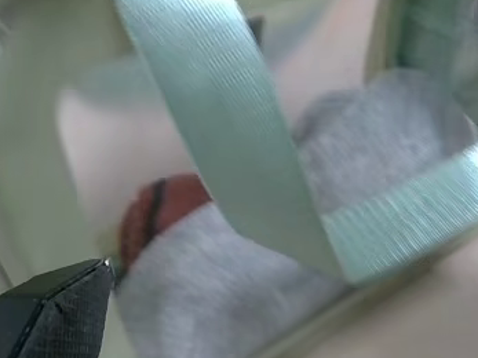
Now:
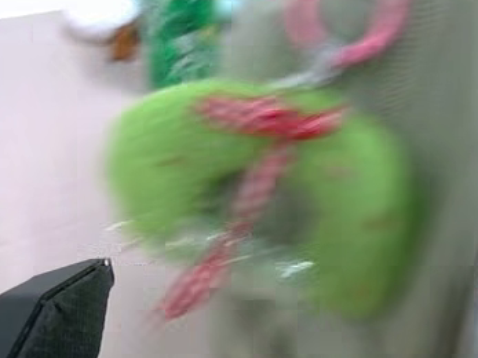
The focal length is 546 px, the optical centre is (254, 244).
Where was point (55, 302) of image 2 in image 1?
on the gripper
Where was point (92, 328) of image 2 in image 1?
on the gripper
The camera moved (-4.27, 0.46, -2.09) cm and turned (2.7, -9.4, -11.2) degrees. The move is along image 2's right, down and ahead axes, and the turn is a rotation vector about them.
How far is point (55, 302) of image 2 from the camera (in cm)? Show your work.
Match in image 1: it moves with the camera, so can't triangulate
Estimated depth ≈ 7.7 cm
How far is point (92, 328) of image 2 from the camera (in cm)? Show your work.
Match in image 1: it moves with the camera, so can't triangulate
Estimated depth ≈ 9.2 cm
